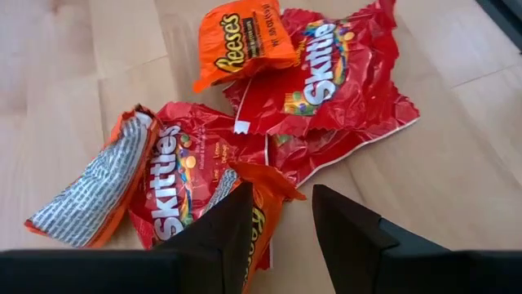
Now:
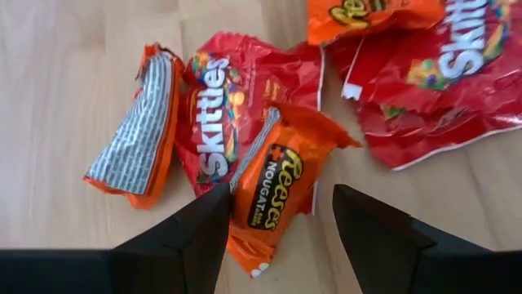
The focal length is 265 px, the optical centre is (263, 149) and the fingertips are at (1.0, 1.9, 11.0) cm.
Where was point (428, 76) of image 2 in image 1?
[299, 105]
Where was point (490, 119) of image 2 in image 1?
[360, 133]
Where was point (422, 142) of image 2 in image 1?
[309, 161]
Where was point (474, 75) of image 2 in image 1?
[331, 99]
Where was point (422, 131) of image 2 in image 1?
[308, 151]
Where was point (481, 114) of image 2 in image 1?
[353, 130]
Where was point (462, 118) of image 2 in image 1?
[337, 136]
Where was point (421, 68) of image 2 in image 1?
[292, 99]
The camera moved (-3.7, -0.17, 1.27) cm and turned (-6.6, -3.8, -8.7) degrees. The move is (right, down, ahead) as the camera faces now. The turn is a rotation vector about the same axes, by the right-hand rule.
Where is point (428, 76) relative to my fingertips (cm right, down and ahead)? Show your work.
Match in image 1: (299, 105)
Lens distortion: small
Corrected for the turn = (299, 105) rotated by (6.6, 3.8, 8.7) degrees = (327, 80)
Disparity in x = 327 - 428 = -101 px
Pixels from centre = 327 - 263 = 64 px
Depth = (focal length · move right - pixels from centre · move ahead) / disparity = (265 · (-3.7) - 64 · 1.27) / (-101) = (-980.5 - 81.28) / (-101) = -1061.78 / (-101) = 10.5 cm
Right of the camera = (x - centre x) · depth / focal length = (428 - 263) · 10.5 / 265 = 6.5 cm
Down from the camera = (y - centre y) · depth / focal length = (76 - 149) · 10.5 / 265 = -2.9 cm
Offset = (right, down, depth) - fingertips = (6.5, -2.9, 10.5) - (1.0, 1.9, 11.0) = (5.5, -4.8, -0.5) cm
Would the fingertips close on that exact spot? no
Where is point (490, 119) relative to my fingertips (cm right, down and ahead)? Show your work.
Match in image 1: (360, 133)
Lens distortion: small
Corrected for the turn = (360, 133) rotated by (6.6, 3.8, 8.7) degrees = (385, 118)
Disparity in x = 385 - 490 = -105 px
Pixels from centre = 385 - 263 = 122 px
Depth = (focal length · move right - pixels from centre · move ahead) / disparity = (265 · (-3.7) - 122 · 1.27) / (-105) = (-980.5 - 154.94) / (-105) = -1135.44 / (-105) = 10.8 cm
Right of the camera ≈ 9.4 cm
Down from the camera ≈ -1.2 cm
Offset = (right, down, depth) - fingertips = (9.4, -1.2, 10.8) - (1.0, 1.9, 11.0) = (8.4, -3.1, -0.2) cm
Would the fingertips close on that exact spot? no
